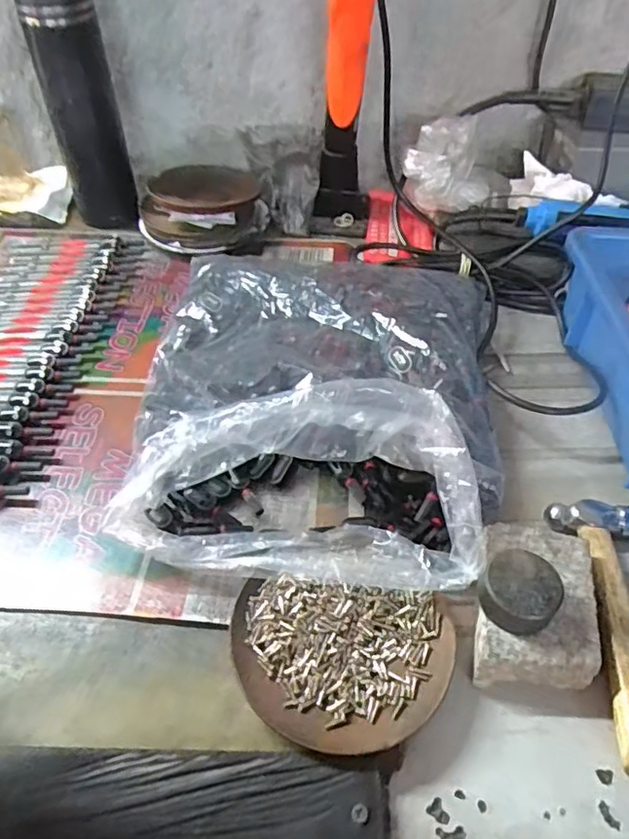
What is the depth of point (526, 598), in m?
0.287
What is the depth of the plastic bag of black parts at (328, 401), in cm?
40.4
